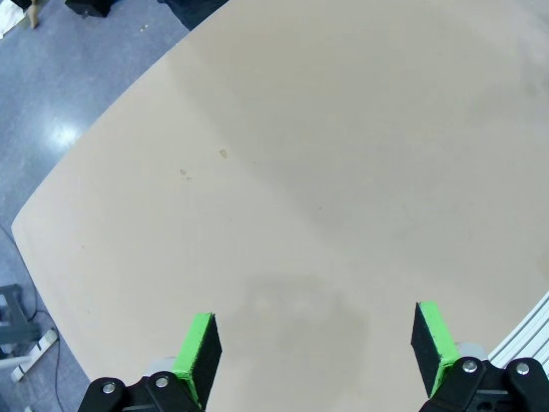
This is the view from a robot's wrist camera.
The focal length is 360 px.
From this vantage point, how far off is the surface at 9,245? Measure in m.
1.538
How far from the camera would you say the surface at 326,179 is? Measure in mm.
407
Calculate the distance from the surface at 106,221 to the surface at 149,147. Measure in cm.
11.7
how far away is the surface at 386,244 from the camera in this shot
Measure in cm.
38.4
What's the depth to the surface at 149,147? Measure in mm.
459
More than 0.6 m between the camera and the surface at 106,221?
no
